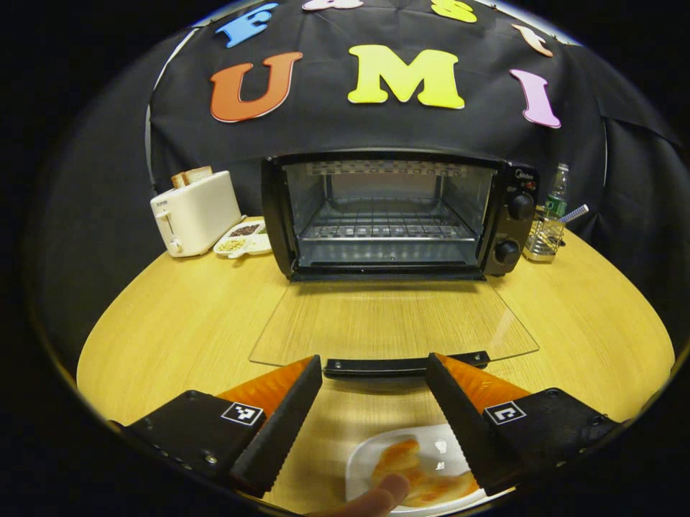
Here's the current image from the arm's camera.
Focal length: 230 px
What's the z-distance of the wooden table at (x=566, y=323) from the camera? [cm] around 17.5 centimetres
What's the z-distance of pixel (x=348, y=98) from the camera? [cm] around 46.8 centimetres
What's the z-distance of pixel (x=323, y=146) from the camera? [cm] around 54.2 centimetres
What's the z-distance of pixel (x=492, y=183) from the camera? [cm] around 20.2 centimetres
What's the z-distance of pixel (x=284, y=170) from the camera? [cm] around 22.4 centimetres
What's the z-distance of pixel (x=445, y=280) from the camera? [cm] around 27.7 centimetres
